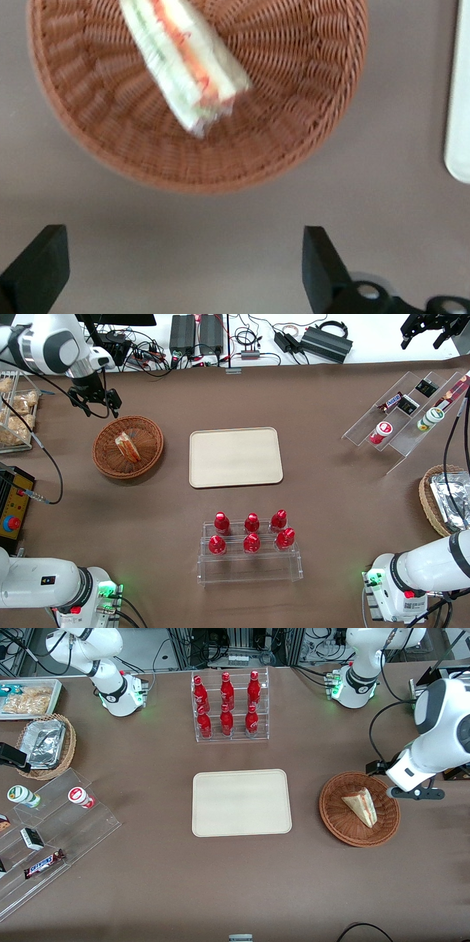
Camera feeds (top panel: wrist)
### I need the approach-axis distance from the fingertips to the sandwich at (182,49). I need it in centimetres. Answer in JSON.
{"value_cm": 15.2}

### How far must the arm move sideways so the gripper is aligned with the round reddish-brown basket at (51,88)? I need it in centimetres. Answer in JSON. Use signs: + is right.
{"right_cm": -13.8}

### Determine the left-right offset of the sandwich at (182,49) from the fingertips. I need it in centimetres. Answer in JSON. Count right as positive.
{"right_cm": -1.4}

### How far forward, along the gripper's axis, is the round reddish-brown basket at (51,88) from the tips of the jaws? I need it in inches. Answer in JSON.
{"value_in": 8.1}

